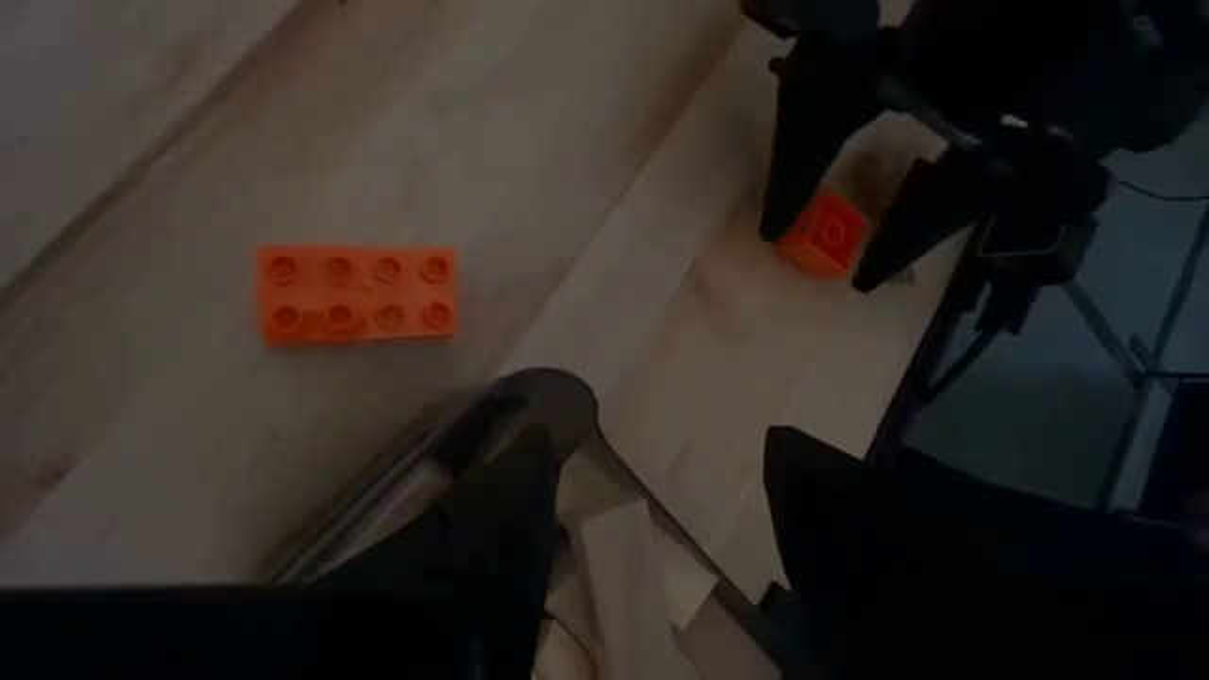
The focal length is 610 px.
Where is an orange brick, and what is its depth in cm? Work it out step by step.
Position in the image: (342, 293)
Edges: (357, 248), (357, 340)
Size in pixels = 340 - 248 = 92 px
Actual size: about 3.2 cm
Depth = focal length * actual size / size in pixels = 610 * 3.2 / 92 = 21.2 cm
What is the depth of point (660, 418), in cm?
28.4
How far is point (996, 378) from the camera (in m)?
1.920
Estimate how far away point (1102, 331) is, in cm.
216.5
